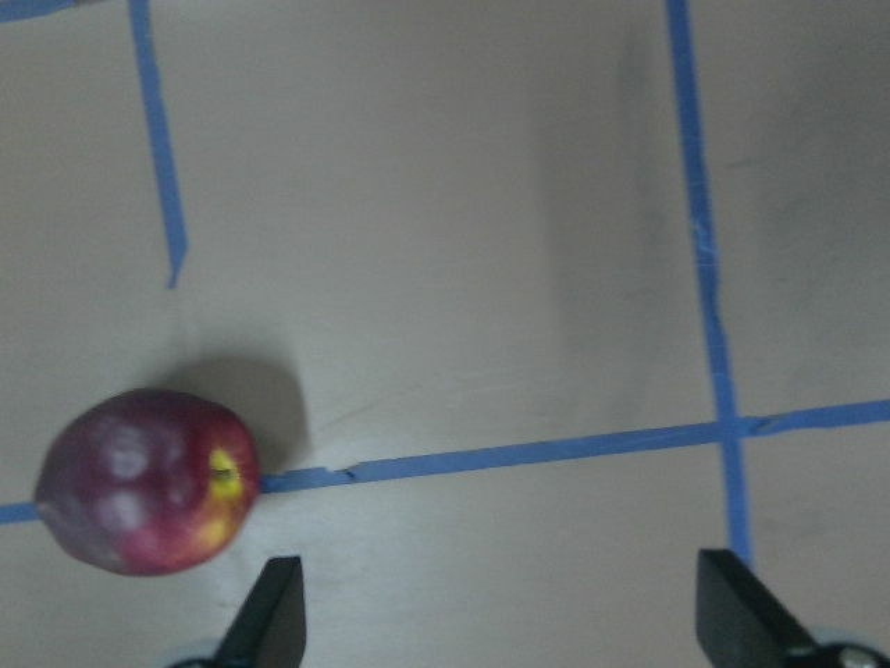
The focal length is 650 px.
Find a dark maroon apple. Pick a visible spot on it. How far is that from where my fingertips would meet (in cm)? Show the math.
Where the fingertips would meet: pixel (495, 567), depth ~ 16.0 cm
Dark maroon apple: pixel (149, 480), depth ~ 24.8 cm
Ahead = object depth - fingertip depth = 24.8 - 16.0 = 8.8 cm
Right of the fingertips ~ -12.6 cm
Down from the fingertips ~ -0.1 cm
Total distance = sqrt(ahead**2 + right**2 + down**2) = sqrt(8.8**2 + (-12.6)**2 + (-0.1)**2) = 15.4 cm
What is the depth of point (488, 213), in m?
0.294
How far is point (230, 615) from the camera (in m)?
0.319
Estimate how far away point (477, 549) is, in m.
0.309
